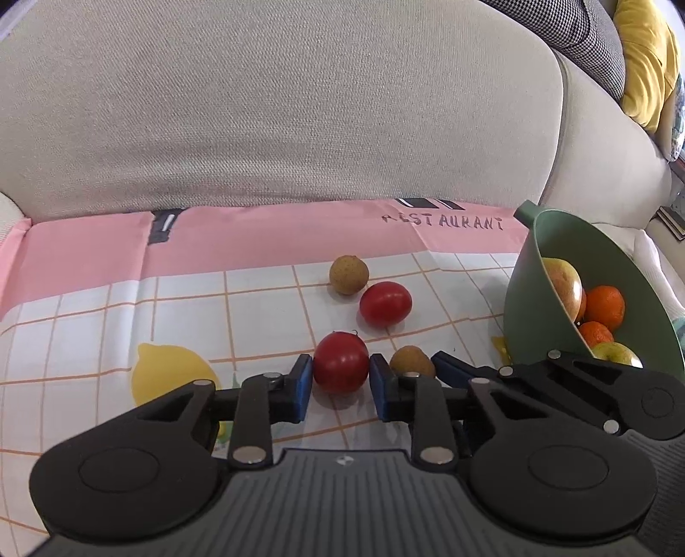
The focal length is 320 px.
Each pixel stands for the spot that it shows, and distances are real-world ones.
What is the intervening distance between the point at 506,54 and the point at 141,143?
0.435 metres

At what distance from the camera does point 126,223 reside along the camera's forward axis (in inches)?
9.11

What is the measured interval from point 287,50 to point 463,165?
245 millimetres

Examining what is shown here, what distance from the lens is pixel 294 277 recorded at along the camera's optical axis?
0.217 meters

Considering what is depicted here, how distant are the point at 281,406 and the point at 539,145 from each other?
0.488 metres

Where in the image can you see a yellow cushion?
(646, 59)

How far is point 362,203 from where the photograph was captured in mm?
309

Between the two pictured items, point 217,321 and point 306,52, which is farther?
point 306,52

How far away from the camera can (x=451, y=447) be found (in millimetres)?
61

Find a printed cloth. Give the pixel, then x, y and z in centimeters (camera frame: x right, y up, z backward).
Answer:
[86,309], at (-17.5, -1.6, -16.3)

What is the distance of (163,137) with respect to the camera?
0.231 meters

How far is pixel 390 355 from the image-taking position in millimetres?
190

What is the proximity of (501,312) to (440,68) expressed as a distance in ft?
0.862

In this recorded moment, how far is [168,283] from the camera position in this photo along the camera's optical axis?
0.623 ft

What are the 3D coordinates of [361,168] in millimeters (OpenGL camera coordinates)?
(18, 123, -319)

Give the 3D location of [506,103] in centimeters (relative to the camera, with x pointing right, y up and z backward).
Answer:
(20.9, 23.5, -32.4)

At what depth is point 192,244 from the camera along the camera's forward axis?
8.69 inches

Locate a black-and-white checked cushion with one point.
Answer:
[569,38]

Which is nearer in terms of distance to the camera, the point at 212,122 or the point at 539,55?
the point at 212,122

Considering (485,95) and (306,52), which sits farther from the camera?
(485,95)
